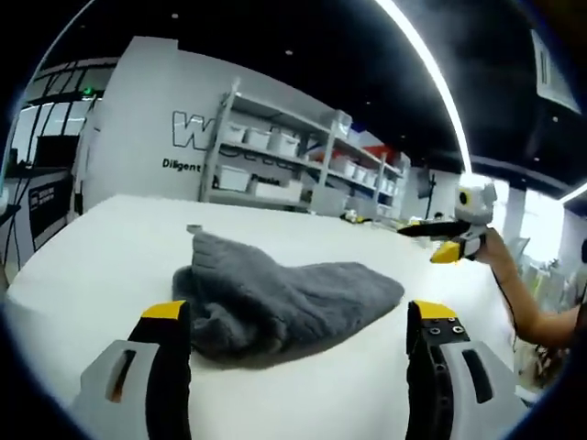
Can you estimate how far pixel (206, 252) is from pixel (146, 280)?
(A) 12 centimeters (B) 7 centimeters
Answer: (A)
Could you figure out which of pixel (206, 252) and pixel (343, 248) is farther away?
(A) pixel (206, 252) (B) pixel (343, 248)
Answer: (B)
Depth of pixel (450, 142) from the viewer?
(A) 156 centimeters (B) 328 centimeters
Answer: (B)
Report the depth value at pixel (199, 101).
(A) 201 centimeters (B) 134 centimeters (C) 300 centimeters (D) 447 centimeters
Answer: (A)
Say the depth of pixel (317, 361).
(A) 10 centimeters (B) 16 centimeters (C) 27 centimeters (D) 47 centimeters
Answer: (B)
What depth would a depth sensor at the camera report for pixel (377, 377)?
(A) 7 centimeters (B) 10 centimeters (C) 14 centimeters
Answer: (C)
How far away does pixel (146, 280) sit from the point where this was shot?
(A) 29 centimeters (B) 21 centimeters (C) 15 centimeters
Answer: (B)
